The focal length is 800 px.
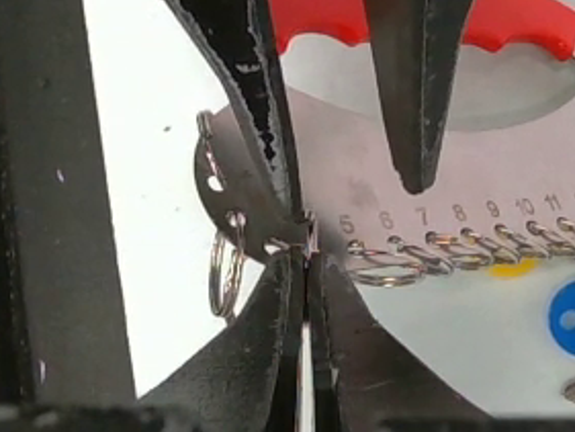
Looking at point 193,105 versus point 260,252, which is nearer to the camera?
point 260,252

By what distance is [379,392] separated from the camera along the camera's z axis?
0.277ft

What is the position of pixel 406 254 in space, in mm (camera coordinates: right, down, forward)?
(26, 8, 175)

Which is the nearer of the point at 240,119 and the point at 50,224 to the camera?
the point at 240,119

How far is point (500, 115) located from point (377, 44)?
9.9cm

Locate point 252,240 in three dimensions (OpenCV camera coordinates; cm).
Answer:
(-0.7, 0.5, 16.2)

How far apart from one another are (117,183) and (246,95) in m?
0.123

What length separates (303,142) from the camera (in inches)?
7.09

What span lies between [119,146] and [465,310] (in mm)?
114

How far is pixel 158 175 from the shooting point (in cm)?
24.2

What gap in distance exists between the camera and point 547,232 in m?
0.193

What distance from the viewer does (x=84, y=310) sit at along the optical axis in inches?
9.61

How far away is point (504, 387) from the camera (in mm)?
226

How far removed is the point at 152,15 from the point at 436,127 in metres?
0.137

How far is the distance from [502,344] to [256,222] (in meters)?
0.100

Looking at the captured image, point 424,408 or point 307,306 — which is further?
point 307,306

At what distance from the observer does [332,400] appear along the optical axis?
82 mm

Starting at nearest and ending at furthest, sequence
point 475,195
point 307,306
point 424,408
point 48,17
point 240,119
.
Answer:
point 424,408 < point 307,306 < point 240,119 < point 475,195 < point 48,17

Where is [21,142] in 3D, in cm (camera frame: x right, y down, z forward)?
(-8.4, -2.3, 25.4)

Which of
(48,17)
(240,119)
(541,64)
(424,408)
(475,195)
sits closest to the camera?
(424,408)

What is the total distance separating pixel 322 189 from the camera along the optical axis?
176mm

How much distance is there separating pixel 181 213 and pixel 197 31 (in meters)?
0.126

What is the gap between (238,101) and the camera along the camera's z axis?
0.131m
